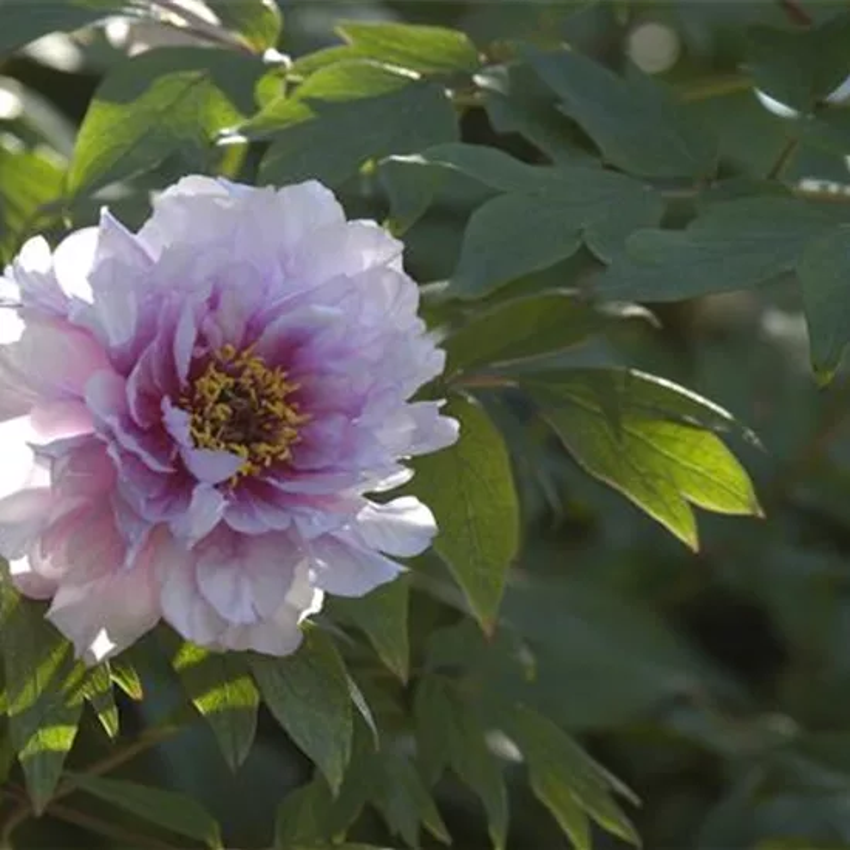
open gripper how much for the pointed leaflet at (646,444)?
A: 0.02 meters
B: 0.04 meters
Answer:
B
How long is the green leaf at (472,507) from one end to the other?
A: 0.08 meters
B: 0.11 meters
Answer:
A
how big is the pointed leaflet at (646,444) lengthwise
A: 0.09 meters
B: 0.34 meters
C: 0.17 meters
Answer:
A
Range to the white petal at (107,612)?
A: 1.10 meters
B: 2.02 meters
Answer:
A
